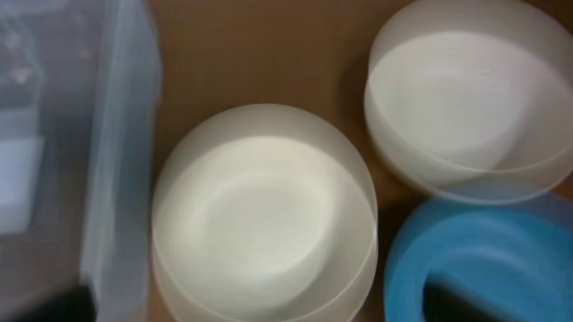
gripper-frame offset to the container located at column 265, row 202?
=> Right 1.3 centimeters, down 9.6 centimeters, forward 23.2 centimeters
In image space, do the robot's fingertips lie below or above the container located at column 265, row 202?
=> Below
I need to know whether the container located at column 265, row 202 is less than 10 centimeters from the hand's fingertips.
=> Nope
